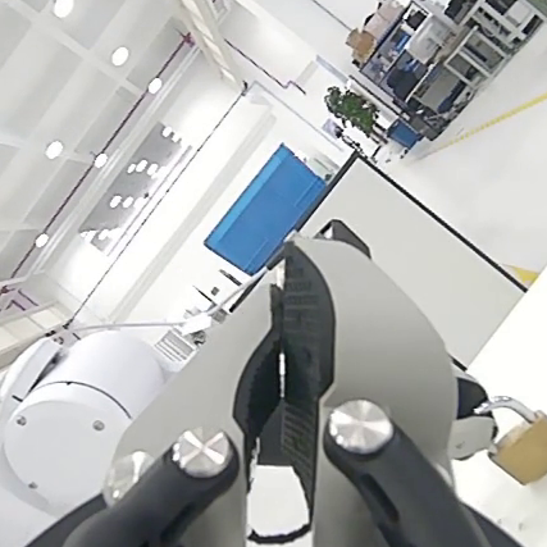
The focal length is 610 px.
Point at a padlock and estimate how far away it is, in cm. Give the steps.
Pixel: (536, 442)
Edges: (499, 465), (539, 412)
Apparent size = √((539 - 499)² + (465 - 412)²) = 66 px
Real size ≈ 4.1 cm
Distance = focal length · real size / apparent size = 610 · 4.1 / 66 = 37.9 cm
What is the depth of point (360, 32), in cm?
545.1
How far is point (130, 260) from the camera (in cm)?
658.3
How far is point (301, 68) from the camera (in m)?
6.56
